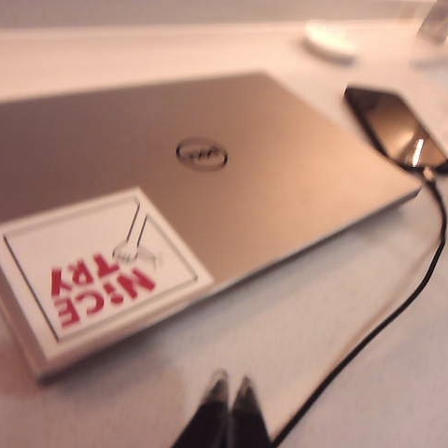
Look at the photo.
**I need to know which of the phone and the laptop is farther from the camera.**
the phone

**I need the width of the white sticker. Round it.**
9 cm

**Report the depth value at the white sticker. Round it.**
23 cm

